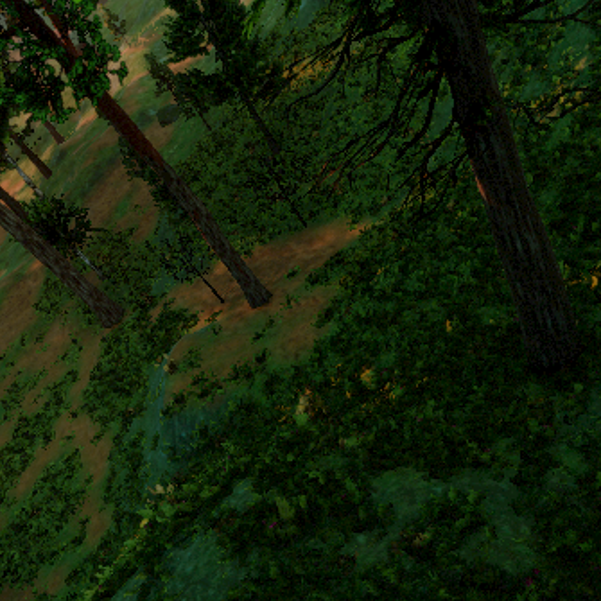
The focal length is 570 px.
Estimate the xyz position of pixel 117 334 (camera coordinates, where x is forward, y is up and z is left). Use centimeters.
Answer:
(2799, -180, 845)

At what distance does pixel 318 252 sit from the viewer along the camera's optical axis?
21652 mm

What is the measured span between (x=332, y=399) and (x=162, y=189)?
15.6m

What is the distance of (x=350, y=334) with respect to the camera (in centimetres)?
1618

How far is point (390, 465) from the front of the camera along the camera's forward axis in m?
8.72

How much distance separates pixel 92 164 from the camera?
146 ft

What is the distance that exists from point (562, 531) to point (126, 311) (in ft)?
88.8

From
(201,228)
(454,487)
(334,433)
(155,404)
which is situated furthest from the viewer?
(155,404)

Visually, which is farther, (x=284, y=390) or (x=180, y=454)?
(x=180, y=454)

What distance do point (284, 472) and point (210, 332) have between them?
466 inches

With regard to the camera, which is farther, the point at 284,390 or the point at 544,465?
the point at 284,390

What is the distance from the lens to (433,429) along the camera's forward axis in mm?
9559

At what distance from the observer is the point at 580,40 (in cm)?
1577

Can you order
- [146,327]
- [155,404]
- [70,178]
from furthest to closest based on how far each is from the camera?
[70,178] → [146,327] → [155,404]

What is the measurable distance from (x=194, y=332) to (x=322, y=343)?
253 inches

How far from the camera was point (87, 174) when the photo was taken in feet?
143

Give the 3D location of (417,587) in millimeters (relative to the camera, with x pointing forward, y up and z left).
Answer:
(6074, -3272, -1325)

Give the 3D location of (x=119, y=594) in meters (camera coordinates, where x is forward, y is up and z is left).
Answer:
(8.96, -4.71, 2.85)

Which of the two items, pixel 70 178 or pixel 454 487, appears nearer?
pixel 454 487

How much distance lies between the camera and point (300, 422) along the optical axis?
1218 centimetres

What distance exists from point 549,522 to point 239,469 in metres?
6.40

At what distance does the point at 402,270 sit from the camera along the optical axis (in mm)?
16356

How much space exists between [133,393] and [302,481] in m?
16.7
